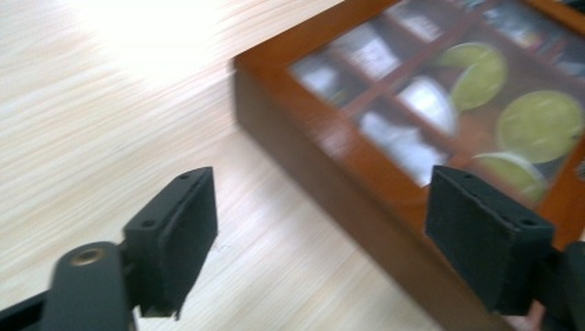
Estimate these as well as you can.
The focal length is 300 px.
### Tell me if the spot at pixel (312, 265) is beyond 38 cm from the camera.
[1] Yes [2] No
[2] No

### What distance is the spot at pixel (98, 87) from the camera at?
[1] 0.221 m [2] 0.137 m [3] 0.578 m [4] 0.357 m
[1] 0.221 m

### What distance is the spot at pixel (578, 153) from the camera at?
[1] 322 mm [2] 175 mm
[2] 175 mm

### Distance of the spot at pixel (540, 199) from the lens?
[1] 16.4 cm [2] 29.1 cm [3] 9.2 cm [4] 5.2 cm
[1] 16.4 cm

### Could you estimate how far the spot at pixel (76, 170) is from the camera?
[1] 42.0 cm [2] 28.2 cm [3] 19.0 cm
[3] 19.0 cm

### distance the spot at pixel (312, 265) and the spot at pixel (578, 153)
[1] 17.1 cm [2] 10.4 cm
[1] 17.1 cm

